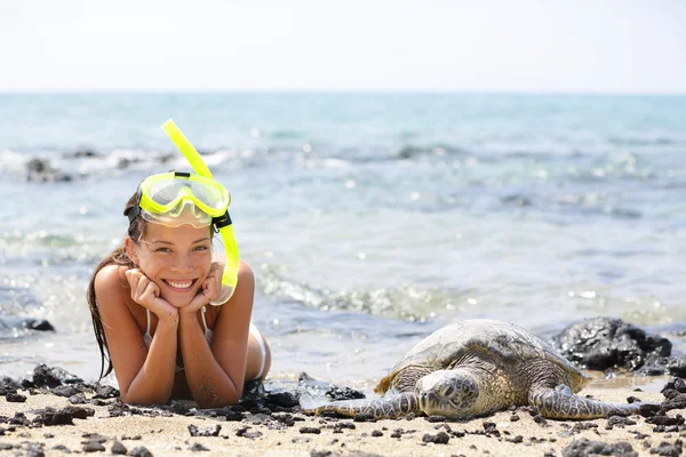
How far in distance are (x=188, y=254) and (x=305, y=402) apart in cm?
119

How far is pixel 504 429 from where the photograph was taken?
441 centimetres

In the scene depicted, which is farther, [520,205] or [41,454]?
[520,205]

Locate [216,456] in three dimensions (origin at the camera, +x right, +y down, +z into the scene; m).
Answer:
(-0.55, 1.00, 3.60)

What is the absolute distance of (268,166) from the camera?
25375 millimetres

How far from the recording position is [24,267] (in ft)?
34.8

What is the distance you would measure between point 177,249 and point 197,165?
0.48 m

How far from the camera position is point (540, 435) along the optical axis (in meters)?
4.24

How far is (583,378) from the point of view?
5.41m

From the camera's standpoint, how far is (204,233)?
4.41m

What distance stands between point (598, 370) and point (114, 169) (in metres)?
20.0

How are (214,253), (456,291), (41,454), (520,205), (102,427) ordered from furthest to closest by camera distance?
1. (520,205)
2. (456,291)
3. (214,253)
4. (102,427)
5. (41,454)

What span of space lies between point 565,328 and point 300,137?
104 ft

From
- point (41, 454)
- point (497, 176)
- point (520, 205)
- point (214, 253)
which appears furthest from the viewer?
point (497, 176)

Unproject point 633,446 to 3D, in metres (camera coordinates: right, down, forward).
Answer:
(1.39, 1.04, 3.92)

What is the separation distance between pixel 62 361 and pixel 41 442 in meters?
3.05

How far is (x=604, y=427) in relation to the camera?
436 centimetres

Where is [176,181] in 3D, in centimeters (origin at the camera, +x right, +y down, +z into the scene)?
(-89, -25, 438)

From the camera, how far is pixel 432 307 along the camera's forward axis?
347 inches

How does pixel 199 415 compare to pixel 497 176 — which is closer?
pixel 199 415

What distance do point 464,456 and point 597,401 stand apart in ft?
4.33

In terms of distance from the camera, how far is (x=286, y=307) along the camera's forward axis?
28.5ft
